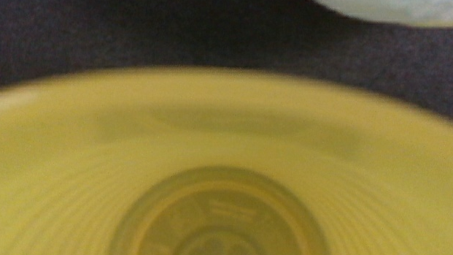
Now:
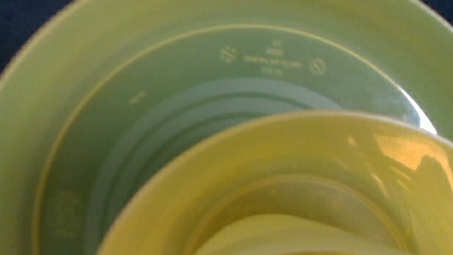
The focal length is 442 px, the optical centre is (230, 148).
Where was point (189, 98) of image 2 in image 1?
out of view
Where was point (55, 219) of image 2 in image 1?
out of view
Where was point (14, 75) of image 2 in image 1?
out of view
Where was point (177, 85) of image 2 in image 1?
out of view
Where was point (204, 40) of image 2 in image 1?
out of view
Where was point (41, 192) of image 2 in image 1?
out of view
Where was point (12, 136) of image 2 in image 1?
out of view
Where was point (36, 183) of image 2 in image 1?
out of view
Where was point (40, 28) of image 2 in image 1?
out of view
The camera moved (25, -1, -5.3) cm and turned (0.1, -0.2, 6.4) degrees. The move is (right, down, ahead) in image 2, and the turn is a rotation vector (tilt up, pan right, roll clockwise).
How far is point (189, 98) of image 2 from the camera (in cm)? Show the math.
Match in image 1: out of view, so can't triangulate
Estimated depth: about 15.4 cm
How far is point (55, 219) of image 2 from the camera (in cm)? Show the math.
Match in image 1: out of view, so can't triangulate
Estimated depth: about 15.6 cm
